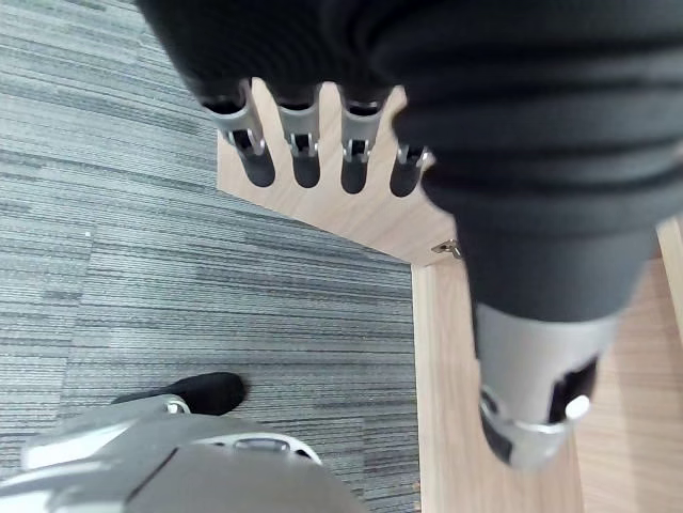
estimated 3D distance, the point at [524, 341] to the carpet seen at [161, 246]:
596 millimeters.
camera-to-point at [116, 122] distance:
561 millimeters.
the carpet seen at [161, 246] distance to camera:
538 millimeters.
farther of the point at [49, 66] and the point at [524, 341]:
The point at [49, 66].
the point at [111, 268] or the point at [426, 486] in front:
The point at [111, 268].
